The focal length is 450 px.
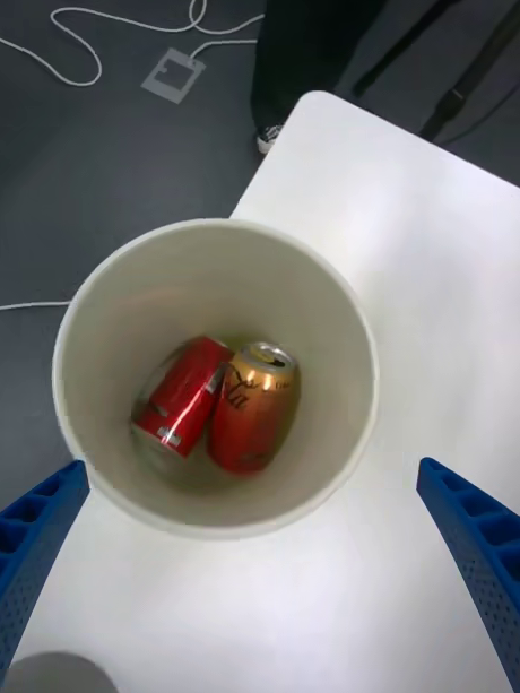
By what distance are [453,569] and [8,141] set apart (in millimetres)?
1703

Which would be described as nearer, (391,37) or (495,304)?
(495,304)

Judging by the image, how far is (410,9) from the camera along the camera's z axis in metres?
1.90

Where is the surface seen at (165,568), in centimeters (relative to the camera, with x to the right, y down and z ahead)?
(-9.6, 22.5, 44.9)

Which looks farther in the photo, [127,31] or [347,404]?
[127,31]

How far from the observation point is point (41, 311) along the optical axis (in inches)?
50.26

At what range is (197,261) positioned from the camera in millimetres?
351

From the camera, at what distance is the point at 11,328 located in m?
1.25

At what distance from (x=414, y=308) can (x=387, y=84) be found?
1.56 meters

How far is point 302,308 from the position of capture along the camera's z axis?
1.214ft

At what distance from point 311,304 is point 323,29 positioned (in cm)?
100.3

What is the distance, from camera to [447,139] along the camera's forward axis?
1714 mm

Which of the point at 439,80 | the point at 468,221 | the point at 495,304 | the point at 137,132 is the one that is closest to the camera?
the point at 495,304

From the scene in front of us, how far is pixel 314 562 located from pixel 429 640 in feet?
0.47

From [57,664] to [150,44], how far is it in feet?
6.39

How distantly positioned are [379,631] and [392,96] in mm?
1853

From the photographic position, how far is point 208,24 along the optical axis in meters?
1.76

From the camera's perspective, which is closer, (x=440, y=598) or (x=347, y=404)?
(x=347, y=404)

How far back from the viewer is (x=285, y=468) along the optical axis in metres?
0.39

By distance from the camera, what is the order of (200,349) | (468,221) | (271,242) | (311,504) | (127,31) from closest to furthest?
(311,504) → (271,242) → (200,349) → (468,221) → (127,31)

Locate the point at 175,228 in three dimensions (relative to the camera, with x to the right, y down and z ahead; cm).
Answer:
(-5.8, -8.1, 30.5)

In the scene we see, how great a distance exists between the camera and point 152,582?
44.3cm

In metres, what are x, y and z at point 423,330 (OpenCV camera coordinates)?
(0.214, -0.021, 0.585)
